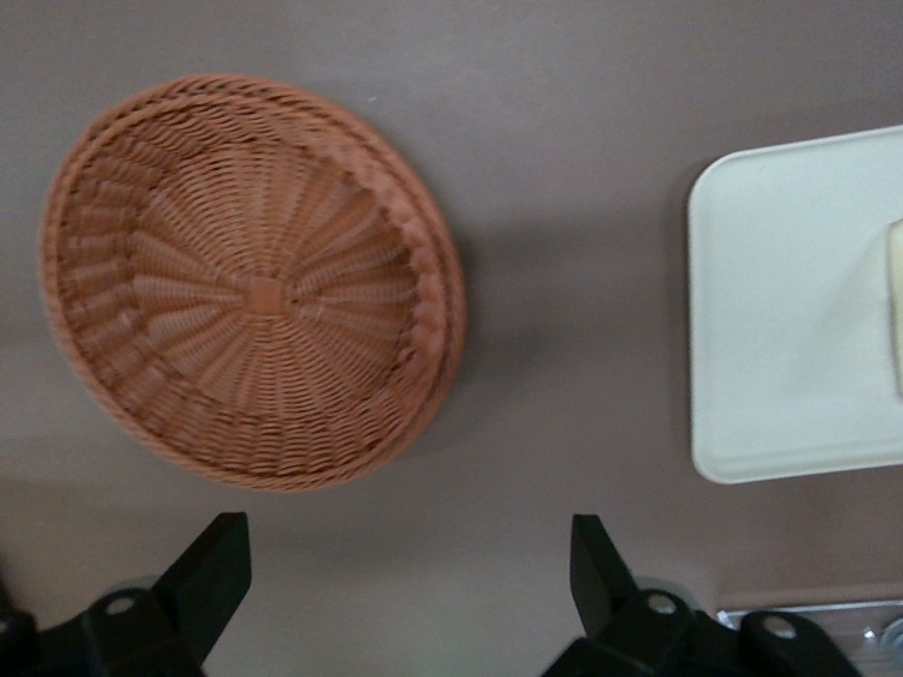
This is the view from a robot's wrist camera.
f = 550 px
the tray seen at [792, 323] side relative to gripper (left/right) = Right
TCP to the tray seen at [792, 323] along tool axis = 25.8 cm
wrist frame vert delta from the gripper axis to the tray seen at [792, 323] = Up by 2.7 cm
